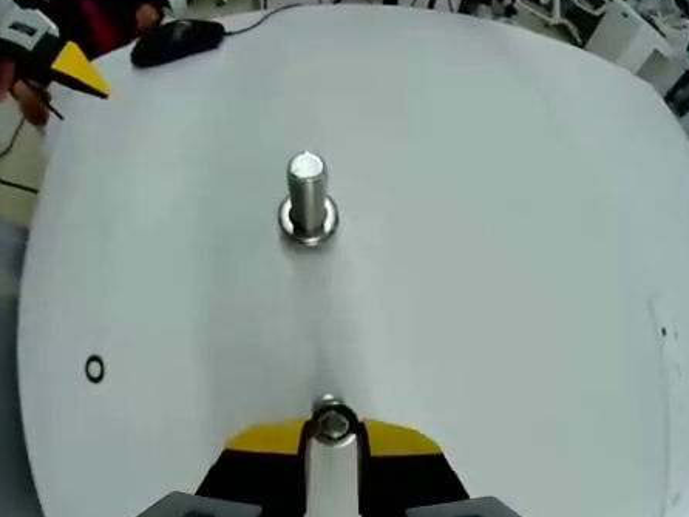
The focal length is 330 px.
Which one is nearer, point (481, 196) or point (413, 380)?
point (413, 380)

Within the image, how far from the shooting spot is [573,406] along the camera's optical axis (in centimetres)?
17.7

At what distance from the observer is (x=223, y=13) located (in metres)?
1.53

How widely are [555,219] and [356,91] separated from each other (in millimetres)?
202

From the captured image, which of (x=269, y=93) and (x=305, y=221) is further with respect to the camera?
(x=269, y=93)

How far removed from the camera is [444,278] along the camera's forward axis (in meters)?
0.20

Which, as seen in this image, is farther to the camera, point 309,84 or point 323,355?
point 309,84

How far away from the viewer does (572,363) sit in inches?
7.42

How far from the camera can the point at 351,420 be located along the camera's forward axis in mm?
121

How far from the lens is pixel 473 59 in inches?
12.12

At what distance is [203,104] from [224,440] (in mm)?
265

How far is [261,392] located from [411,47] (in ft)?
1.18

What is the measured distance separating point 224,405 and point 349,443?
74 millimetres

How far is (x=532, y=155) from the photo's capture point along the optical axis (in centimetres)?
25.7

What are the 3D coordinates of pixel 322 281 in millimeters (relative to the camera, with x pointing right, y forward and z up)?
(-13, 196, -14)

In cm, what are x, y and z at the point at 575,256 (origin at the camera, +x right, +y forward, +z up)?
(19.0, 22.1, 0.5)

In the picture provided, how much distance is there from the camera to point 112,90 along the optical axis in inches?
10.14

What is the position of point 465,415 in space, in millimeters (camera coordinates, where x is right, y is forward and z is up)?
(75, 172, -93)

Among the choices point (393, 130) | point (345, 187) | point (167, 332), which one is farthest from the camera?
point (393, 130)

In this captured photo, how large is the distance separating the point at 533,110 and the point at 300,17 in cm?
28.5

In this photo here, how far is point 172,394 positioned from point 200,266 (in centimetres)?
8.2

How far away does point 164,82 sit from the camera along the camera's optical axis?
260mm

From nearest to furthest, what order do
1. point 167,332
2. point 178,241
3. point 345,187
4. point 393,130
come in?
point 167,332 → point 178,241 → point 345,187 → point 393,130
